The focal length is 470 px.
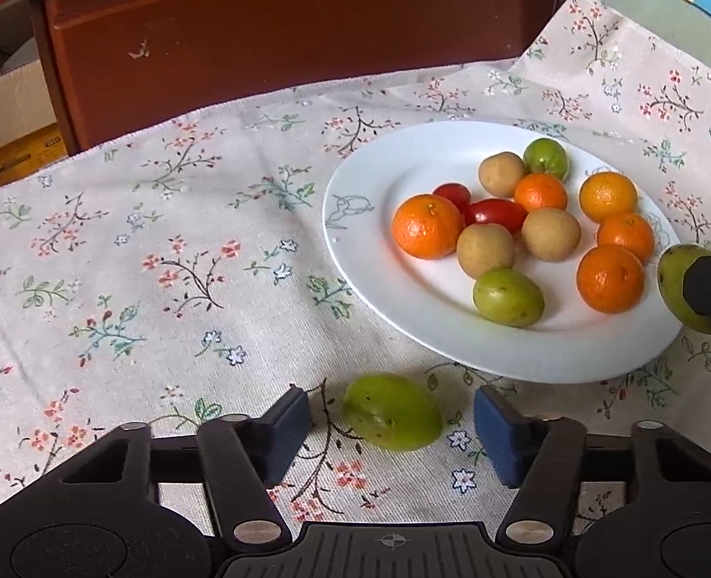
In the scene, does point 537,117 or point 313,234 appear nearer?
point 313,234

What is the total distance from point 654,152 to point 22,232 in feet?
1.542

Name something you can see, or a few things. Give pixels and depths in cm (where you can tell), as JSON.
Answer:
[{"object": "loose green fruit", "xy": [392, 413], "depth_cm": 15.2}, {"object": "white plate", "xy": [368, 203], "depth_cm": 24.2}, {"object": "cardboard box", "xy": [1, 122]}]

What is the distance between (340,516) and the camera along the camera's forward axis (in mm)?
146

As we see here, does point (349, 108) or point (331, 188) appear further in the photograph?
point (349, 108)

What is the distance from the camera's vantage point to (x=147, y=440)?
0.091 metres

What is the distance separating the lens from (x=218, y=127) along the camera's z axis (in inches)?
12.04

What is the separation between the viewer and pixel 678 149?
0.302 m

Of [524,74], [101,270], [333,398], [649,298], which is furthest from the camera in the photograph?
[524,74]

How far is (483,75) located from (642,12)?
0.162 m

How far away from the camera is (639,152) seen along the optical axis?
307 millimetres

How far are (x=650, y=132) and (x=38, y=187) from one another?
0.482 metres

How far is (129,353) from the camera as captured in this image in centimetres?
19.0

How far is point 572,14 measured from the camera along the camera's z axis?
0.319 m

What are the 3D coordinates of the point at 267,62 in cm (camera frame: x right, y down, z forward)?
(-6.8, -16.8, 31.3)

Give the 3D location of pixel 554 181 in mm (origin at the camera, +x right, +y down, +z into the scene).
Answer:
(107, -58, 230)

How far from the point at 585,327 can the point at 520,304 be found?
3.8cm

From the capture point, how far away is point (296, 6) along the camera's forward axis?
288 millimetres
